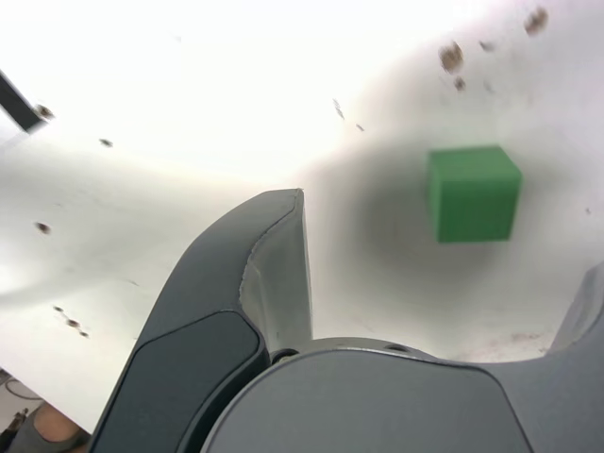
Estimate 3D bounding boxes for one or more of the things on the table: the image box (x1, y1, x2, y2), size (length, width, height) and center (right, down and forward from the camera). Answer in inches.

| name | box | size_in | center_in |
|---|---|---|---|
| green cube | [428, 146, 522, 243] | [1.6, 1.6, 1.5] | [3.7, -0.8, 8.3] |

